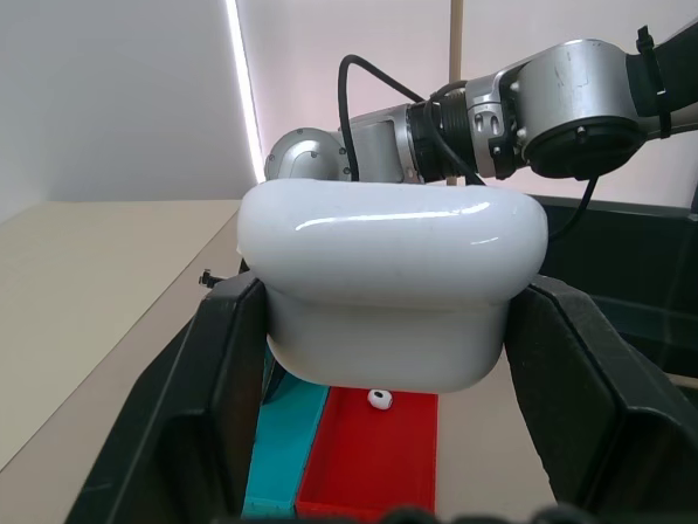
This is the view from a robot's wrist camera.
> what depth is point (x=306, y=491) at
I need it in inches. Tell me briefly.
Looks like 10.2 inches.
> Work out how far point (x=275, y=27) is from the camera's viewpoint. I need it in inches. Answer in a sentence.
I'd say 36.0 inches.
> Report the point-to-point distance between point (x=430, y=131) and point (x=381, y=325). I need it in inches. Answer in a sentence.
I get 8.8 inches.
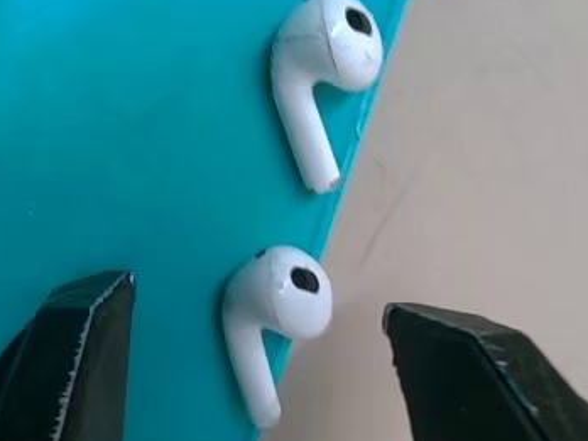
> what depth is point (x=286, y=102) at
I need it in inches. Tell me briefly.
Looks like 4.3 inches.
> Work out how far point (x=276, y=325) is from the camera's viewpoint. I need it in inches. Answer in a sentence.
I'd say 4.0 inches.
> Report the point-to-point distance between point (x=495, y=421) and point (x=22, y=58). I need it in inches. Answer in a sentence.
I get 3.0 inches.
